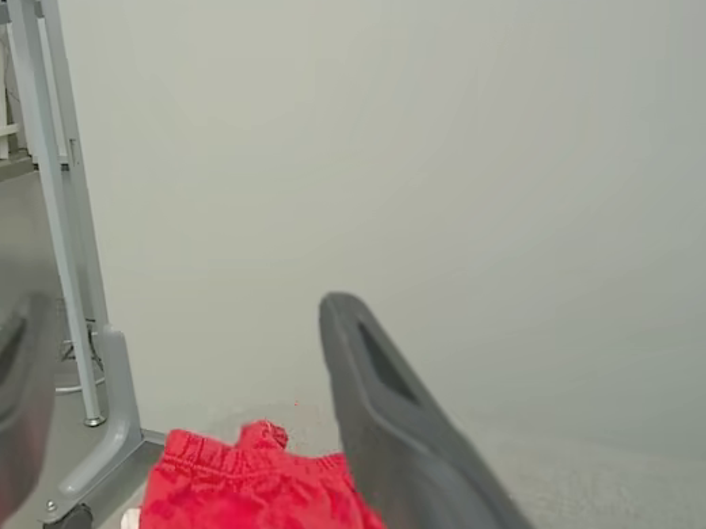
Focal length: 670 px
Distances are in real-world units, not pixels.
Find the distance between the point at <201, 60> and the point at <623, 284>. Round it. Roughly 19 inches.
Compute the depth of the point at <431, 319> in camera coordinates. Round it. Roughly 29 inches.
I want to know how far the point at <201, 60> is from the camera. Round it. Roughly 28 inches.
Which is more close to camera, the point at <183, 510> or the point at <402, 290>? The point at <183, 510>.
